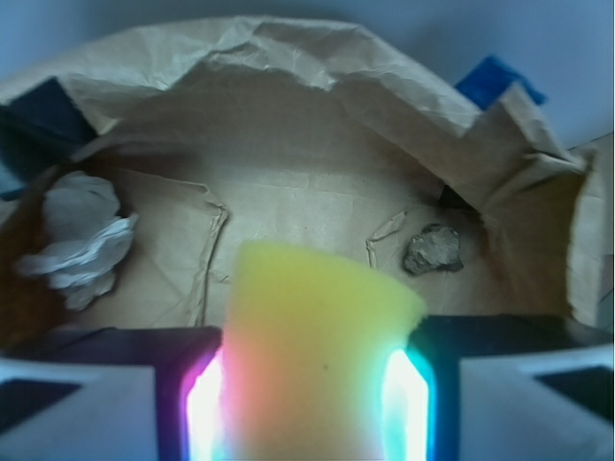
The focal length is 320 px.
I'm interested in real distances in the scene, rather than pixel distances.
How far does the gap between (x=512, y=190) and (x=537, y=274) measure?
43 mm

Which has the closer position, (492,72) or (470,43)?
(492,72)

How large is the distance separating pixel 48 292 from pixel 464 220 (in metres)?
0.254

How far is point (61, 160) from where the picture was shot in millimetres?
100

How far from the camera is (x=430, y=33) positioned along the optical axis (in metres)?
0.119

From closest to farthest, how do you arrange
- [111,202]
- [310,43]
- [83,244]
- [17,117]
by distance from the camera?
1. [17,117]
2. [310,43]
3. [83,244]
4. [111,202]

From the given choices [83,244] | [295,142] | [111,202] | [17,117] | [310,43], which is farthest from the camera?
[295,142]

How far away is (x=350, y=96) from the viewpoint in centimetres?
14.3

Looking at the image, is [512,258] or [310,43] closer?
[310,43]

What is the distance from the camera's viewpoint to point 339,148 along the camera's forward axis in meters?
0.195

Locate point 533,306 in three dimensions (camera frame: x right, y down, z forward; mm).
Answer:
(117, 35, 145)

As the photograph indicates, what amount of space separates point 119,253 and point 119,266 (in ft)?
0.068

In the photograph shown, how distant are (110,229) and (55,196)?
4.0 cm

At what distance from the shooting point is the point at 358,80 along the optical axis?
4.74 inches

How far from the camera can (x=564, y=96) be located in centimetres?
14.5

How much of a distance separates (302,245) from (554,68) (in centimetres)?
15.7

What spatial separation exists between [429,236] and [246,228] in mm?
110

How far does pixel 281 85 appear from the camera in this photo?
0.500 feet

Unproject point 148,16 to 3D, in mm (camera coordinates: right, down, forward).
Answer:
(-57, -87, 119)

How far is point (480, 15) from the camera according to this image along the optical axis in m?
0.112

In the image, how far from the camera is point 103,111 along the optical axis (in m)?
0.102

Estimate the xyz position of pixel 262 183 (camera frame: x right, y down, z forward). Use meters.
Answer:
(-0.019, -0.032, 0.201)
